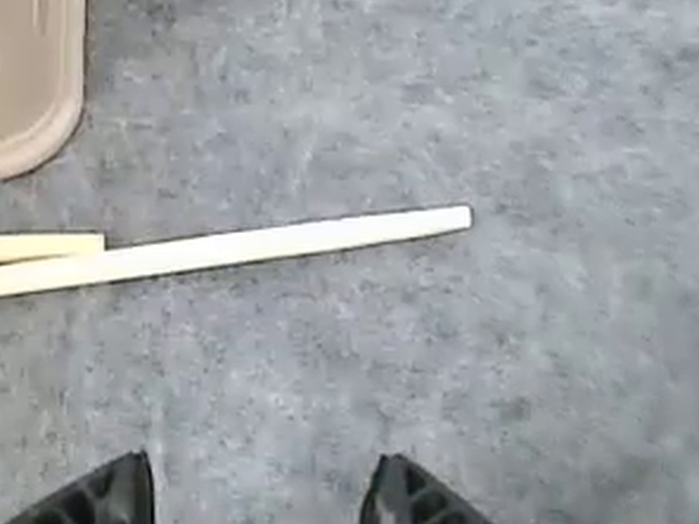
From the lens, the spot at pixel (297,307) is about 19.7 centimetres away.
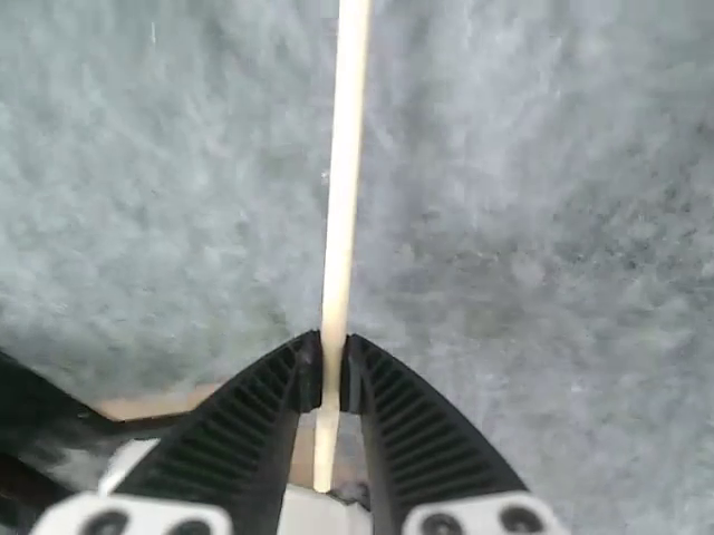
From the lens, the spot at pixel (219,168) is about 14.0 centimetres away.
